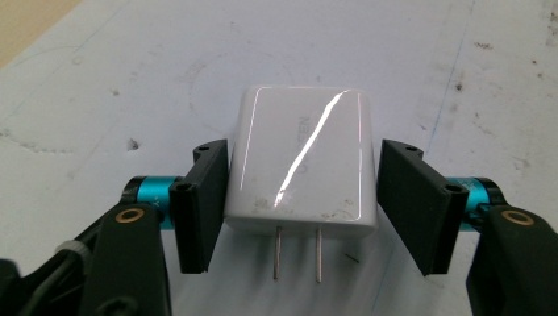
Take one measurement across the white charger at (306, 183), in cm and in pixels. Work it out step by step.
Physical size ≈ 4.1 cm
Edge pixels: (229, 181), (373, 186)
Size in pixels = √((373 - 229)² + (186 - 181)²) = 144 px
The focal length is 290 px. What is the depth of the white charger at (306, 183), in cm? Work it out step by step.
Depth = focal length × physical size / size in pixels = 290 × 4.1 / 144 = 8.3 cm
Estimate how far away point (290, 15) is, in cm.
15.6
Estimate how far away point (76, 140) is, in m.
0.126
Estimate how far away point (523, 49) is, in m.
0.140
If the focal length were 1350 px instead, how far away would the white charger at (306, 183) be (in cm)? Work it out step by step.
Depth = focal length × physical size / size in pixels = 1350 × 4.1 / 144 = 38.4 cm
